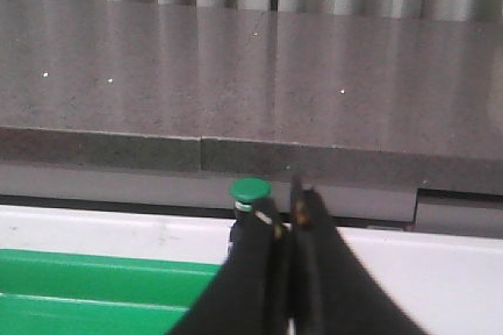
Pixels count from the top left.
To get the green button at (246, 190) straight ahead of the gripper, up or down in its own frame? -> Down.
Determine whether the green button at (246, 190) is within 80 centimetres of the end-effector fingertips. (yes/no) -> Yes.
